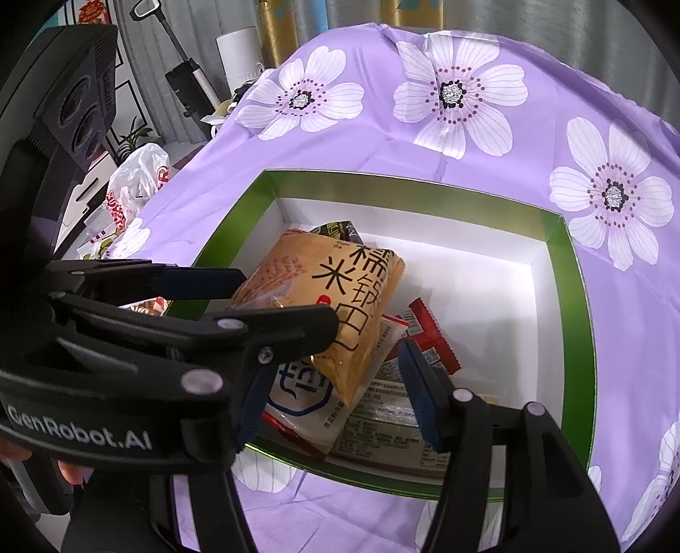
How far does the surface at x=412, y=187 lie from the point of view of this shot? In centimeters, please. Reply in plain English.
The estimated depth of the surface at x=412, y=187 from the camera is 19.1 cm.
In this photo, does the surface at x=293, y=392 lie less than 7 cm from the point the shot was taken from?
no
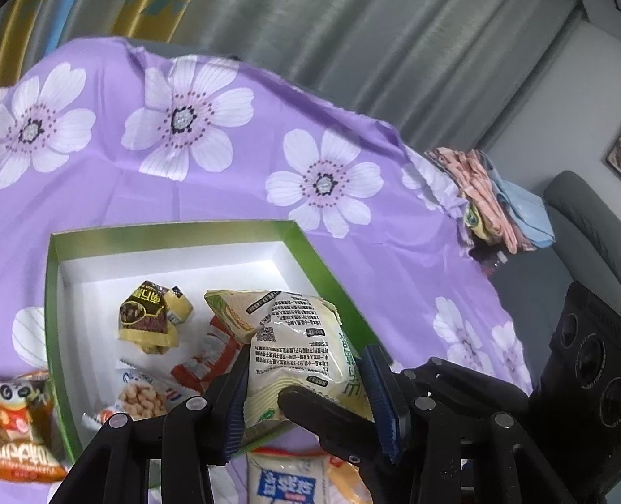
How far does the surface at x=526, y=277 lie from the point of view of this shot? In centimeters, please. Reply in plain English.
The estimated depth of the surface at x=526, y=277 from the camera is 67.1 cm.
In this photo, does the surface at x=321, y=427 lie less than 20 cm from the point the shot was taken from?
yes
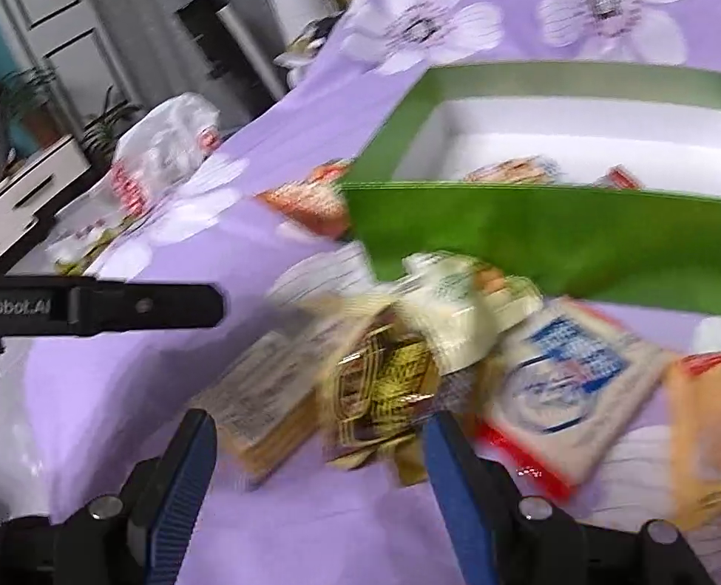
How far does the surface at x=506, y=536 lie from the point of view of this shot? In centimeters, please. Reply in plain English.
The estimated depth of the surface at x=506, y=536 from the camera is 7.0 cm.
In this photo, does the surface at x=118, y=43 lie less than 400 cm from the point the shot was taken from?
yes
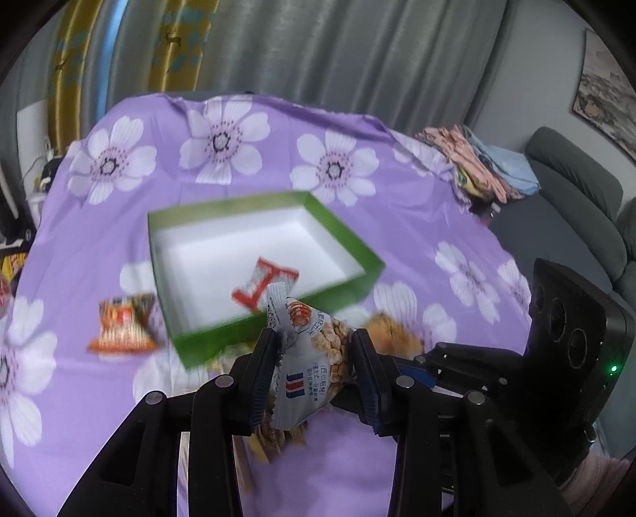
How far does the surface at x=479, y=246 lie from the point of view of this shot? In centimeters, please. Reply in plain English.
The estimated depth of the surface at x=479, y=246 from the camera is 68.5 cm.
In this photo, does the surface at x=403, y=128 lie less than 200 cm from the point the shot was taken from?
yes
